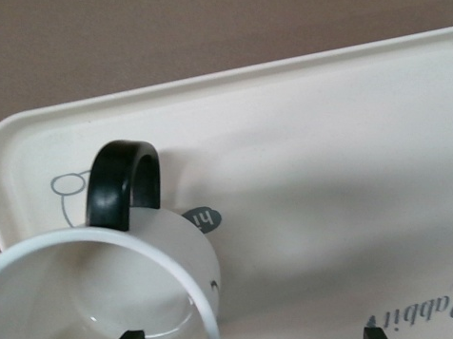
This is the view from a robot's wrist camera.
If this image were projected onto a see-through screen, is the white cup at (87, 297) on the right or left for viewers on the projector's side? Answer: left
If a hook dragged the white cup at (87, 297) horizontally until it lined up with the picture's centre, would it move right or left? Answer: right
